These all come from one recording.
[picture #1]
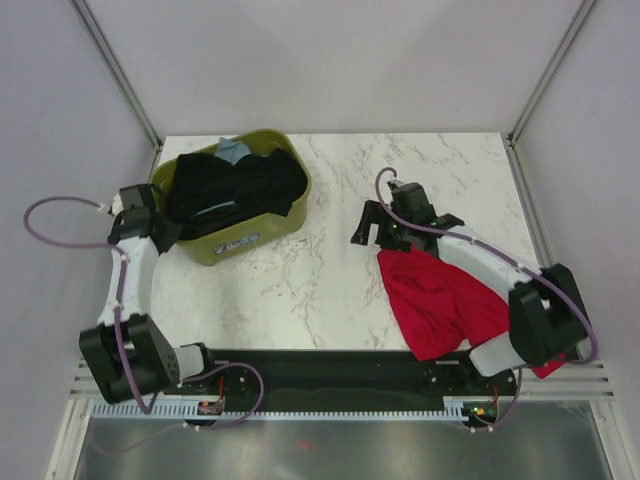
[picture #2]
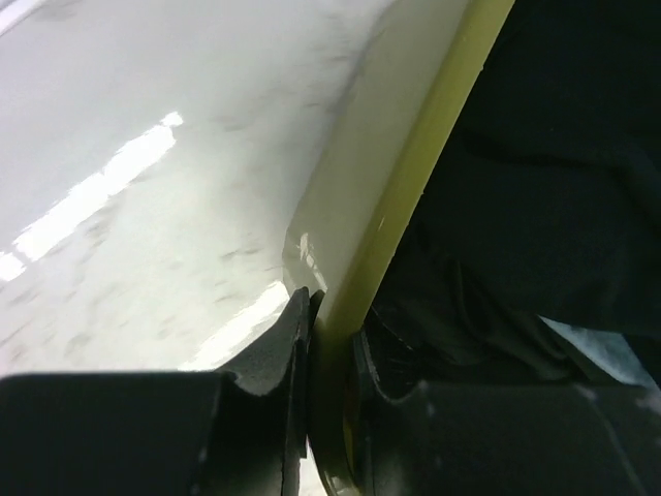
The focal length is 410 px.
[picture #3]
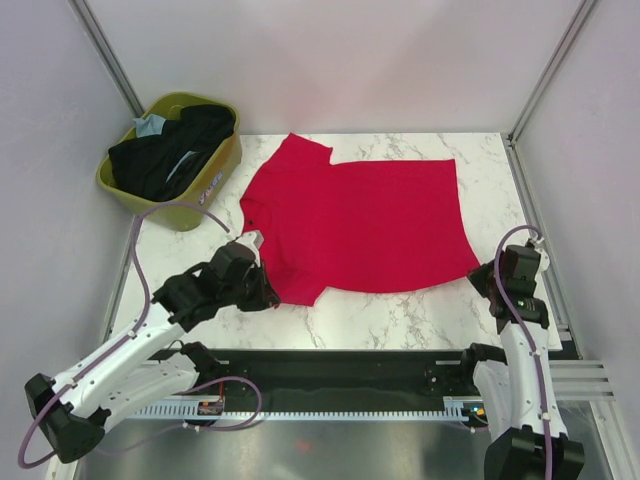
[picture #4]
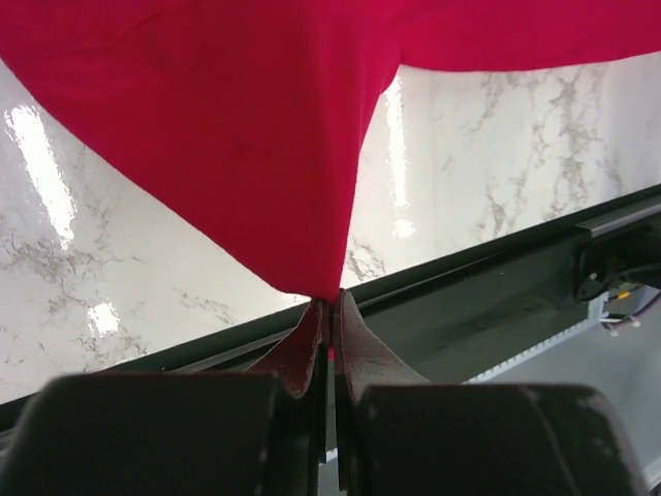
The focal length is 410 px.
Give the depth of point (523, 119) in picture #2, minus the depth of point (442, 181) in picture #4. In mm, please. -60 mm.
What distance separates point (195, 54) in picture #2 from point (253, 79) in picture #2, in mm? Approximately 34 mm.
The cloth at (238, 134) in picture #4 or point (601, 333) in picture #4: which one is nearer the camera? The cloth at (238, 134) in picture #4.
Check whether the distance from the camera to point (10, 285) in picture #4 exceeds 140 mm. Yes.
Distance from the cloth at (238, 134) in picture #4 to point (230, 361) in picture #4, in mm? Approximately 154 mm.
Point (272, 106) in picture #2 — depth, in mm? Approximately 246 mm.
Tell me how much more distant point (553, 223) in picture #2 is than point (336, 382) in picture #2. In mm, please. Approximately 176 mm.
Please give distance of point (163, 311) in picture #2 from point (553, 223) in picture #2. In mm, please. Approximately 268 mm.
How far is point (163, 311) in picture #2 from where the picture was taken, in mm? Approximately 257 mm.
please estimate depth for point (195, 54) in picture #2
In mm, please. Approximately 226 mm.
